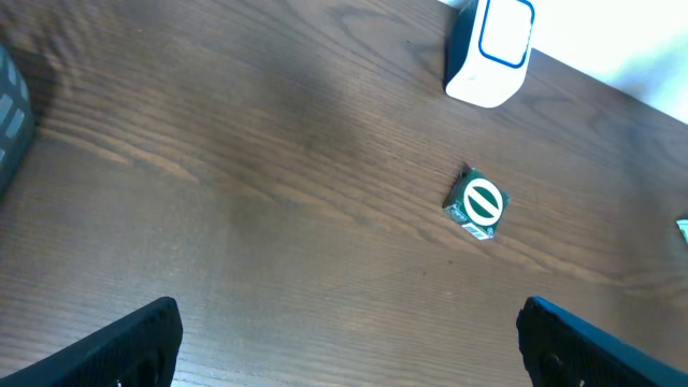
Which sits closer to the camera, the point at 172,311 or the point at 435,366, in this frame? Reply in plain English.
Answer:
Weighing the point at 172,311 against the point at 435,366 for camera distance, the nearer is the point at 172,311.
Which sits closer to the camera, the point at 76,148 or the point at 540,200, in this frame? Reply in plain English.
Answer:
Weighing the point at 76,148 against the point at 540,200 for camera distance, the nearer is the point at 76,148.
Which sits closer to the camera, the point at 196,317 or the point at 448,167, in this frame? Reply in plain English.
Answer:
Weighing the point at 196,317 against the point at 448,167 for camera distance, the nearer is the point at 196,317.
Find the distance between the point at 324,346 and the camera. Reply in plain English.
Answer:
The camera is separated from the point at 324,346 by 34.0 cm.
